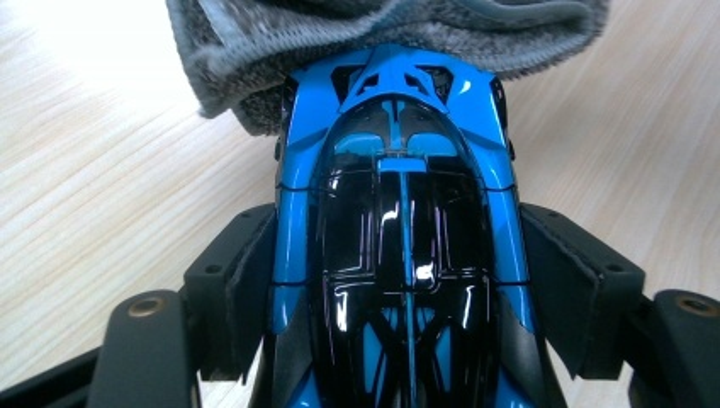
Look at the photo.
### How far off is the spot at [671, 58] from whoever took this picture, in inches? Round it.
approximately 11 inches

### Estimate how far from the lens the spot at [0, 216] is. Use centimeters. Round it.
approximately 19 centimeters

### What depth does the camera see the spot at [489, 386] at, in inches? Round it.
approximately 3 inches

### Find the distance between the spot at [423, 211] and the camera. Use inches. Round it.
approximately 3 inches

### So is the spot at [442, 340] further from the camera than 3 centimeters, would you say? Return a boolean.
true

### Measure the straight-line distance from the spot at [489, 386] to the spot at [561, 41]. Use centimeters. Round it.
approximately 12 centimeters

